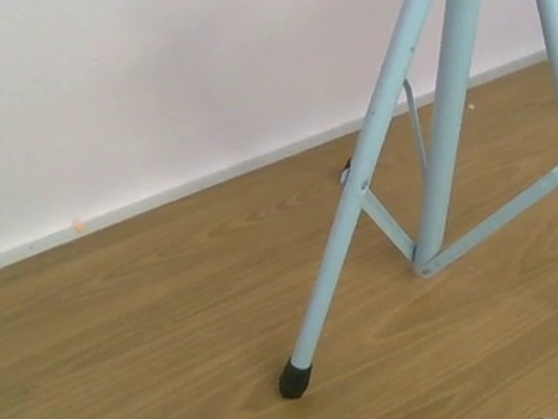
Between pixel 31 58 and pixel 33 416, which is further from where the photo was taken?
pixel 31 58

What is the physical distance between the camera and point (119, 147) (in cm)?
59.7

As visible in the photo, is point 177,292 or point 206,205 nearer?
point 177,292

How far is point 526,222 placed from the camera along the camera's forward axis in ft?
1.857

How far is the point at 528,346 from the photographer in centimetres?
46.3

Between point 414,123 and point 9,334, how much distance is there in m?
0.389

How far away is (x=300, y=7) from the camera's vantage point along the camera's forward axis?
2.019 ft

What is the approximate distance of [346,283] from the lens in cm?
52.2

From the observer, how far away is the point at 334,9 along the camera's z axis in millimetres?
637

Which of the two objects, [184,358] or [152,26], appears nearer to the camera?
[184,358]

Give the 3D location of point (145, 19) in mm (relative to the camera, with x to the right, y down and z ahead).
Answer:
(-103, -147, 548)

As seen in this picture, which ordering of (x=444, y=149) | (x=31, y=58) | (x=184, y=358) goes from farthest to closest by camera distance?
(x=31, y=58) > (x=184, y=358) > (x=444, y=149)

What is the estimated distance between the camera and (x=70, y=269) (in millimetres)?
550

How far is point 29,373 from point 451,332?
30.0 cm

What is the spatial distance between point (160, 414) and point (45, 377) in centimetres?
9.0

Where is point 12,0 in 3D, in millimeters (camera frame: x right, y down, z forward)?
(-182, -143, 492)

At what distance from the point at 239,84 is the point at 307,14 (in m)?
0.089

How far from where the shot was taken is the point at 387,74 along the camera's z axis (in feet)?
1.163

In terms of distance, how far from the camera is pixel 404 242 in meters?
0.478

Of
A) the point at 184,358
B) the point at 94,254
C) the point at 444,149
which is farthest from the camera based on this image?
the point at 94,254

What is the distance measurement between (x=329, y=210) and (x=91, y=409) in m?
0.258

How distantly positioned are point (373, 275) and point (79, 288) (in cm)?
23.0

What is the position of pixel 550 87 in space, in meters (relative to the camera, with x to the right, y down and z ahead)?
(0.306, -0.137, 0.736)
